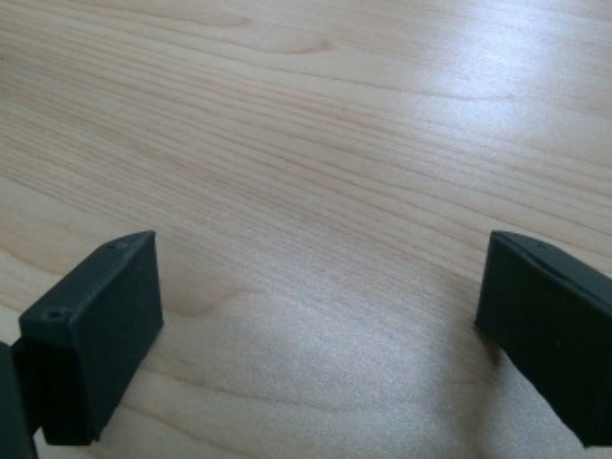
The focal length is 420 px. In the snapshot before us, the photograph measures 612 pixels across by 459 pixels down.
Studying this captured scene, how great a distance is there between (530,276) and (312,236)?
5.4cm

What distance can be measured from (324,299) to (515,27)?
0.132 m

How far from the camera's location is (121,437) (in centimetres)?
8.9

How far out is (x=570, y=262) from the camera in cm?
7.7

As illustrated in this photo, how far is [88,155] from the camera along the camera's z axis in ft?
0.410

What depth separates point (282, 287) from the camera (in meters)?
0.107

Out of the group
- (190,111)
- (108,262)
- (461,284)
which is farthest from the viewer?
(190,111)

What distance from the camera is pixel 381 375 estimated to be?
0.098 metres

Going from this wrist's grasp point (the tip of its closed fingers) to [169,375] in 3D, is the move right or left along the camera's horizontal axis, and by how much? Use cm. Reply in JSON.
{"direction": "left", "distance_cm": 3.5}

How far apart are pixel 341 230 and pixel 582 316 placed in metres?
0.061

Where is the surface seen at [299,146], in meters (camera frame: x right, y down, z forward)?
(-0.002, -0.026, 0.130)

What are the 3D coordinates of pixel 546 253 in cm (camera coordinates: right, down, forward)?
(4.5, 0.5, 8.1)

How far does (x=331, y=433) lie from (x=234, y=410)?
2.2 cm

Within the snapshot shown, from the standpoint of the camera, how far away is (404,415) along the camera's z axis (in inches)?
3.69

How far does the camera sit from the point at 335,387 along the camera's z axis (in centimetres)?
9.6

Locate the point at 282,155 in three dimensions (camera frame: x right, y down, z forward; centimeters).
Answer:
(-0.7, -2.3, 12.8)

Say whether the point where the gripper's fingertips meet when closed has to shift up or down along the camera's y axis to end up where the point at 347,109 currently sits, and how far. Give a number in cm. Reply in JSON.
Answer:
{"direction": "up", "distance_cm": 4.8}

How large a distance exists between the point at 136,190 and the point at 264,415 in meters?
0.072

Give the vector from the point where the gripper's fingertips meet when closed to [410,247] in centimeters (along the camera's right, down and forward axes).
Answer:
(2.5, -0.4, 0.2)

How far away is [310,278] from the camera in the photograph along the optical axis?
0.109m

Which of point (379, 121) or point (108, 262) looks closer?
point (108, 262)

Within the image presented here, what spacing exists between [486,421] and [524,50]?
130mm

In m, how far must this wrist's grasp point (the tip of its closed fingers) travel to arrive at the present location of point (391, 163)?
0.040

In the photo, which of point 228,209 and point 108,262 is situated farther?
point 228,209

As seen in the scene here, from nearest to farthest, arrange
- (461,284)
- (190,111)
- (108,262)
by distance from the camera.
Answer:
(108,262), (461,284), (190,111)

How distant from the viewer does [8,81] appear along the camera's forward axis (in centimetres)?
13.9
